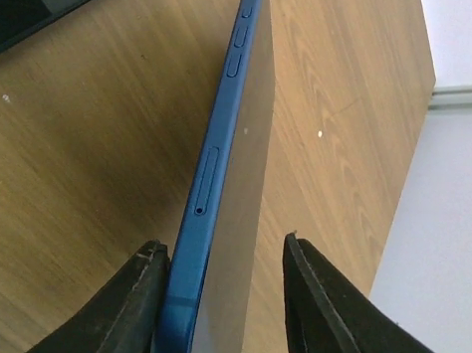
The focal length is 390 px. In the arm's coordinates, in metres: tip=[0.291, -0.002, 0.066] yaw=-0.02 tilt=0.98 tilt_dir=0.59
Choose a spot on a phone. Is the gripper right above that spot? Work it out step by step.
Phone: at (202, 314)
Where the gripper would land: (96, 230)
Error right in the picture: about -0.016 m, after correcting for the viewing angle (in raw pixels, the point is right of the landing spot)
Error up in the picture: about -0.006 m
Picture right, in the arm's axes = (cos(yaw), sin(yaw)) = (cos(-0.02), sin(-0.02)) = (1.000, -0.020)
Picture up, in the arm's axes = (-sin(yaw), cos(yaw)) = (0.020, 1.000)
Move = error right * picture right + error up * picture up = -0.016 * (1.000, -0.020) + (-0.006) * (0.020, 1.000) = (-0.016, -0.006) m
Target = tip + move = (0.291, -0.002) + (-0.016, -0.006) = (0.275, -0.008) m
Distance to move = sqrt((-0.016)^2 + (-0.006)^2) = 0.017 m
Lined up (within 0.02 m)? 0.017 < 0.02, so yes
